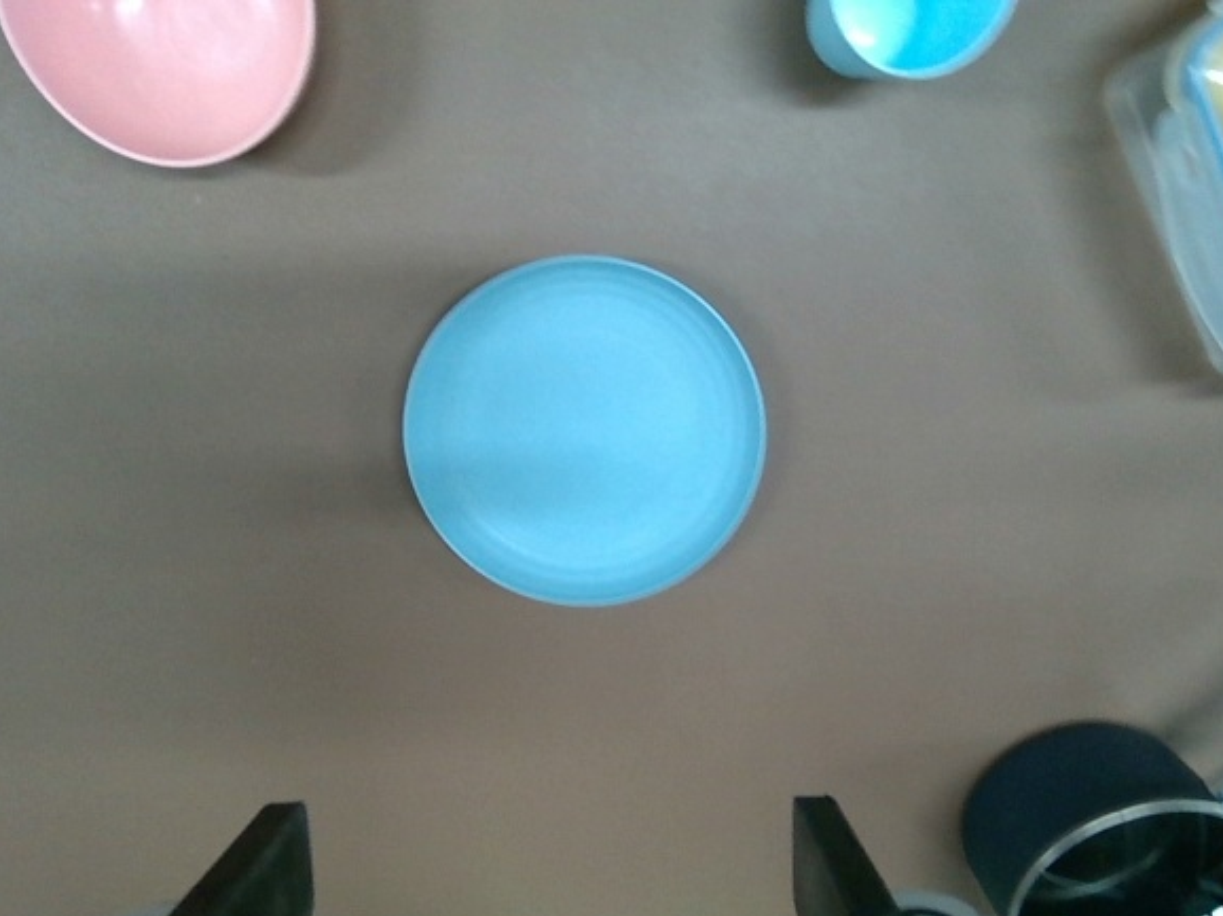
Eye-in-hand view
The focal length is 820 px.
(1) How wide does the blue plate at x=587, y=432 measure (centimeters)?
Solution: 20.6 centimeters
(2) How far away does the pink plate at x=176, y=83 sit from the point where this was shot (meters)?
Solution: 0.400 meters
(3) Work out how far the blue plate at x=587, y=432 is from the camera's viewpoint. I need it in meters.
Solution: 0.476 meters
